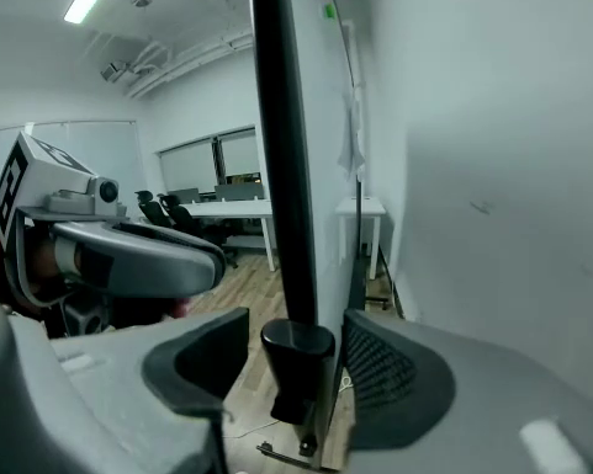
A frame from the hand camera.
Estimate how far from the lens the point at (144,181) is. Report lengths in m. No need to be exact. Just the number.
3.0
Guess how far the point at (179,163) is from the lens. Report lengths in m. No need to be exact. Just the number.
3.1
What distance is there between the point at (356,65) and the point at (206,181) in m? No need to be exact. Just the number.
3.1
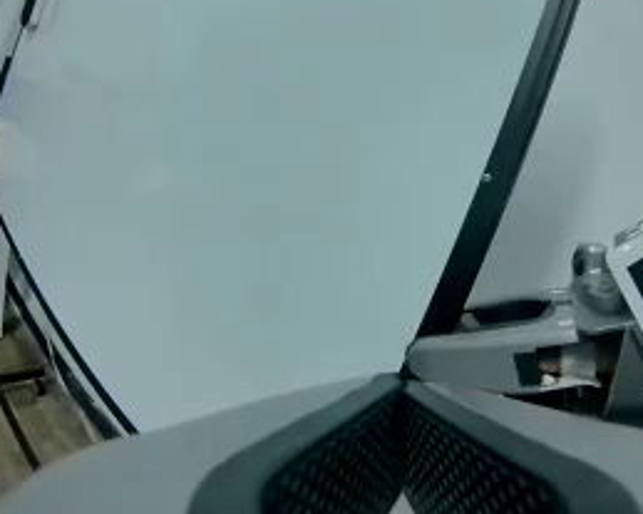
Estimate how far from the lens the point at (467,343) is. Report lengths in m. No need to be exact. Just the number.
0.2
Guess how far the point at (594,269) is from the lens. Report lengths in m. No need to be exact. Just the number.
0.2
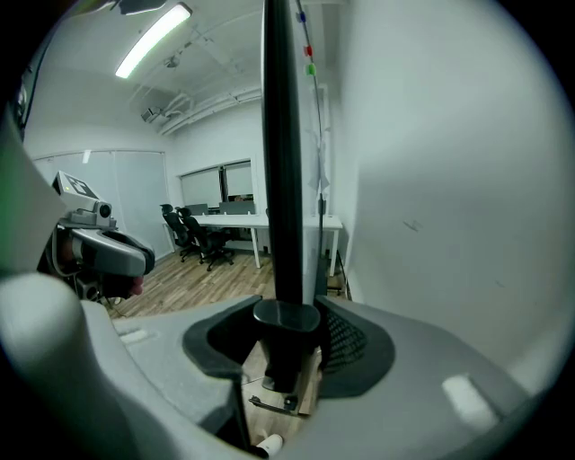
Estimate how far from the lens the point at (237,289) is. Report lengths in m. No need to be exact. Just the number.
1.9
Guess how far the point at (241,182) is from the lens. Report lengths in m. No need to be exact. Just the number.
2.9
